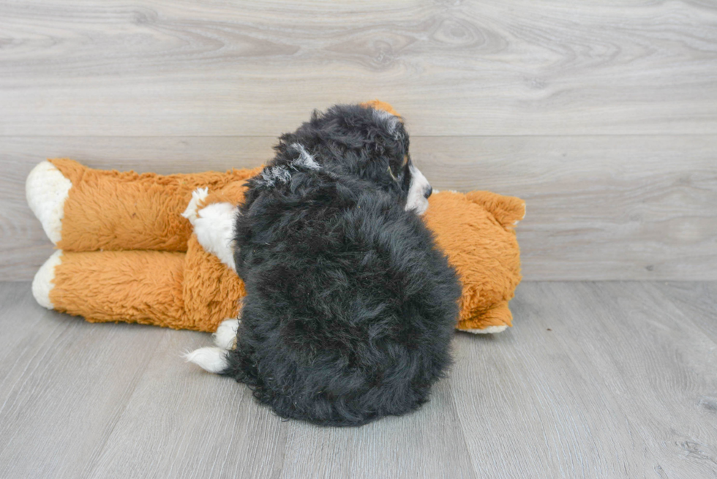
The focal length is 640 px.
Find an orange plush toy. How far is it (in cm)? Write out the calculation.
Pixel: (183, 268)
Endpoints: (47, 235), (519, 260)
Size in the image = √((519 − 47)² + (260 − 235)²) = 473 px
Real size ≈ 43.0 cm
Depth = focal length × real size / size in the image = 640 × 43.0 / 473 = 58.2 cm
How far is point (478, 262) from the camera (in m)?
0.563
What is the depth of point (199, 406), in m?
0.481
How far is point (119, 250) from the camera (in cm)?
60.2
